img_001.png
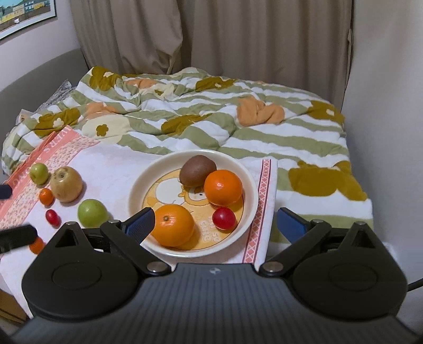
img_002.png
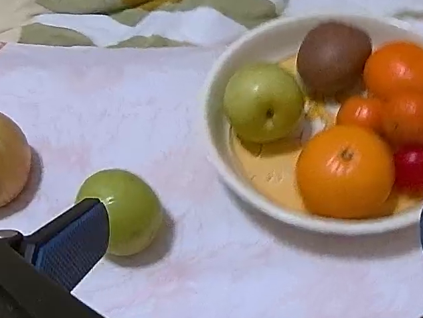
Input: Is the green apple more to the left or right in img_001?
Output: Left.
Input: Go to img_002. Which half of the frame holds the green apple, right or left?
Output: Left.
